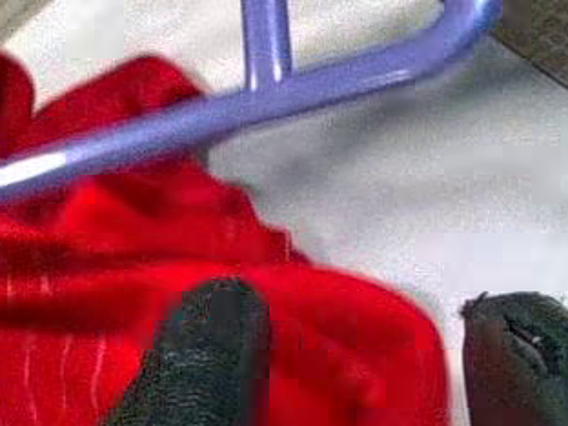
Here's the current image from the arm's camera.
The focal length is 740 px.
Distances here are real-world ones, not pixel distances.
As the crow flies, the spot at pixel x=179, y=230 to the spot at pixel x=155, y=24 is 17.7cm.
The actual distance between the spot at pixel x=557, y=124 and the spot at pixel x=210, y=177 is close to 10.8cm.
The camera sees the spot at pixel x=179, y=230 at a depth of 21.0cm.
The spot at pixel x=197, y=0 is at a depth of 35.0cm.
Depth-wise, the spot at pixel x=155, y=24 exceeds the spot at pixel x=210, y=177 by 11.4cm.
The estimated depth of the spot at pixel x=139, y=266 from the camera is 16.1cm.
